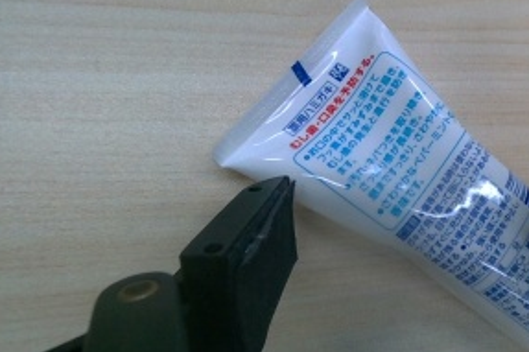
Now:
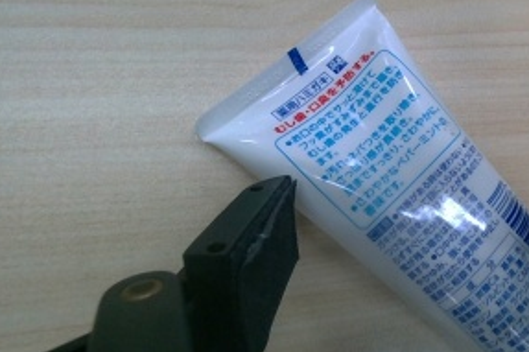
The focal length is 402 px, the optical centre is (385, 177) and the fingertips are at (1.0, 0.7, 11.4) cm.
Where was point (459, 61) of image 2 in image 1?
[480, 55]
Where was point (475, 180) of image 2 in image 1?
[490, 169]
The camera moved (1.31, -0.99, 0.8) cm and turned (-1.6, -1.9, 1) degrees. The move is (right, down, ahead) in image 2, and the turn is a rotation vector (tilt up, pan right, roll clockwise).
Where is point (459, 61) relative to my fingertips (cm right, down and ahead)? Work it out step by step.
Match in image 1: (480, 55)
Lens distortion: small
Without the rotation = (480, 55) rotated by (1.6, 1.9, -1) degrees = (493, 40)
Disparity in x = 493 − 459 = 34 px
Pixels from centre = 493 − 385 = 108 px
Depth = (focal length × move right − pixels from centre × move ahead) / disparity = (402 × 1.31 − 108 × 0.8) / 34 = (526.62 − 86.4) / 34 = 440.22 / 34 = 12.9 cm
Right of the camera = (x − centre x) × depth / focal length = (459 − 385) × 12.9 / 402 = 2.4 cm
Down from the camera = (y − centre y) × depth / focal length = (61 − 177) × 12.9 / 402 = -3.7 cm
From the fingertips = (right, down, depth) − fingertips = (2.4, -3.7, 12.9) − (1.0, 0.7, 11.4) = (1.4, -4.4, 1.5) cm
Between the fingers? no
